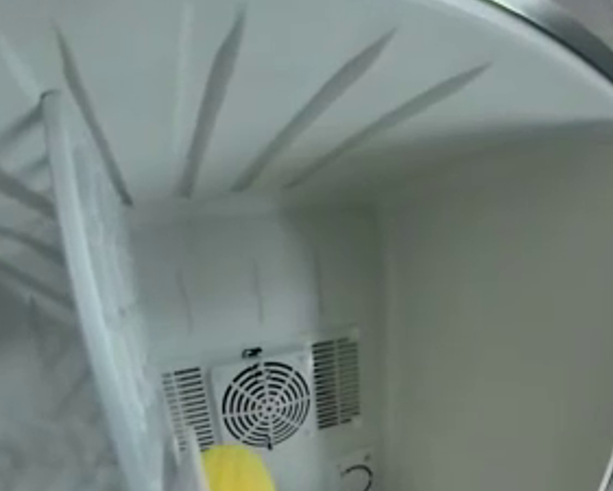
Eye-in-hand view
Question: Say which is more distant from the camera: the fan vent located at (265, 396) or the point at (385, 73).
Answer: the fan vent located at (265, 396)

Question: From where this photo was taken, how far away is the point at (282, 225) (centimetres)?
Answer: 28.3 cm

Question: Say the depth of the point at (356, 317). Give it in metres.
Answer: 0.304 m

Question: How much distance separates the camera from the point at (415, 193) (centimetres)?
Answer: 27.8 cm

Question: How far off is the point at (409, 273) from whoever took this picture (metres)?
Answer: 0.293 m

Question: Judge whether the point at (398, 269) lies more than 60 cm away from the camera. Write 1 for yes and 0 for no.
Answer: 0

